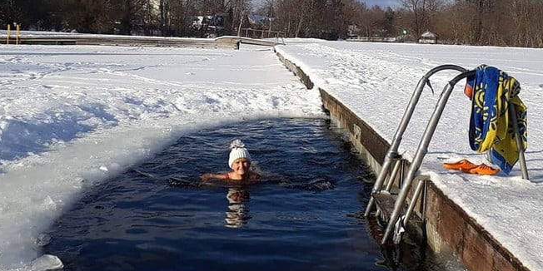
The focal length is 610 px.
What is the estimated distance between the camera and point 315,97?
13.5 metres

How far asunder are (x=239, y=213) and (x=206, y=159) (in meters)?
2.33

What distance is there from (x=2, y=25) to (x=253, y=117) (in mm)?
51290

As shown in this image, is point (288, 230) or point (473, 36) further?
point (473, 36)

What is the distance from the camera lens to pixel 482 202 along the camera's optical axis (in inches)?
162

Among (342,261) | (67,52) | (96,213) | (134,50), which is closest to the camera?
(342,261)

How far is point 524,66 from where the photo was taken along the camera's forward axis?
20181mm

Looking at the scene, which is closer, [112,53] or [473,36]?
[112,53]

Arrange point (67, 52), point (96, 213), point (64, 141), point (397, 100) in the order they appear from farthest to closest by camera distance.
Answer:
point (67, 52) → point (397, 100) → point (64, 141) → point (96, 213)

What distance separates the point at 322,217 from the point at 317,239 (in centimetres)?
66

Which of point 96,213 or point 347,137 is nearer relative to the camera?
point 96,213

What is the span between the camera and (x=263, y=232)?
5.13m

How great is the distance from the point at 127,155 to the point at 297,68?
37.7 feet

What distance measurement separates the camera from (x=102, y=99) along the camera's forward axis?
445 inches

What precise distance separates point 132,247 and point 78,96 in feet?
23.8

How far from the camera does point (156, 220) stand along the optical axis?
5336mm

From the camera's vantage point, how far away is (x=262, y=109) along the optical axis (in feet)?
39.3

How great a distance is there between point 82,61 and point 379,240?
18428 millimetres

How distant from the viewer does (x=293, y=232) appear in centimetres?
513

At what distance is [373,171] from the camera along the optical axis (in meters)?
7.23

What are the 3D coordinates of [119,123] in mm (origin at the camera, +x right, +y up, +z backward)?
(-2418, 193, -9717)

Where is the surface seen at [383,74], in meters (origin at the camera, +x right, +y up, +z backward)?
(3.12, 1.71, -16.76)

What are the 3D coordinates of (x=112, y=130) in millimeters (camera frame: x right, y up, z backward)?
(-2375, 82, -9147)
